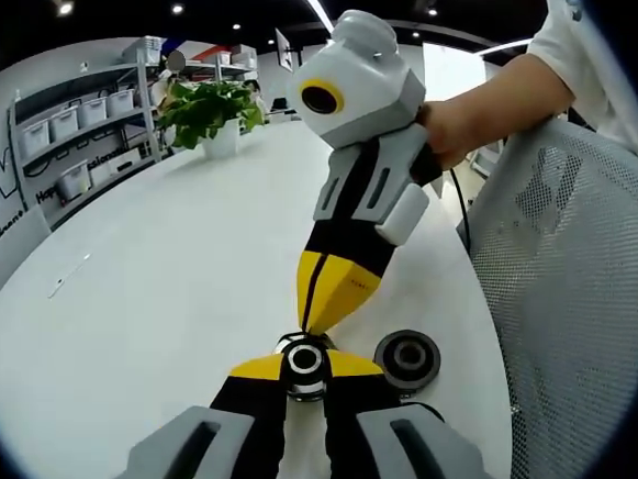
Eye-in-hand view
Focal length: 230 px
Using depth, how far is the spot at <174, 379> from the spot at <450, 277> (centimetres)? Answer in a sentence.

The vector from the spot at <174, 379> to the spot at <450, 277> has a length of 25 centimetres.

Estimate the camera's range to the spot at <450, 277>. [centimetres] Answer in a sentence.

The depth of the spot at <450, 277> is 19 centimetres.

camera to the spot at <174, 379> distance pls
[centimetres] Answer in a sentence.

Looking through the camera, the spot at <174, 379> is about 12 centimetres away.

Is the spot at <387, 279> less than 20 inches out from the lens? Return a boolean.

True

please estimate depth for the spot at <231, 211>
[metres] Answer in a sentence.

From the lens, the spot at <231, 211> is about 0.34 metres away.

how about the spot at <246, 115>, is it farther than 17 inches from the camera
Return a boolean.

True

